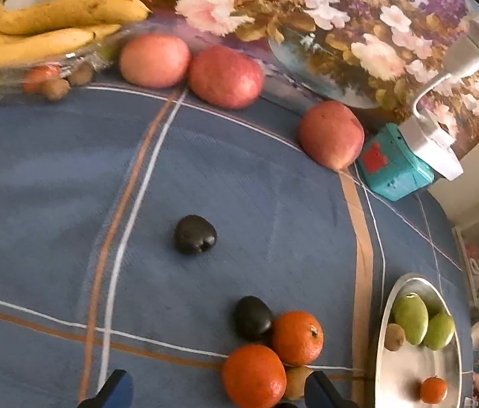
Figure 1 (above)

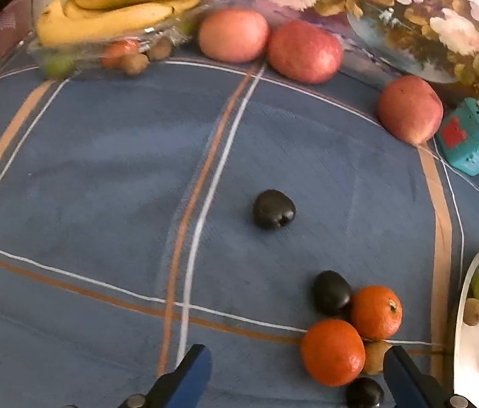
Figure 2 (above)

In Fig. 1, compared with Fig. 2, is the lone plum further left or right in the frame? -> Left
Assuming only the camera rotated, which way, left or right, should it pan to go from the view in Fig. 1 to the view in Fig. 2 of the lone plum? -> Left
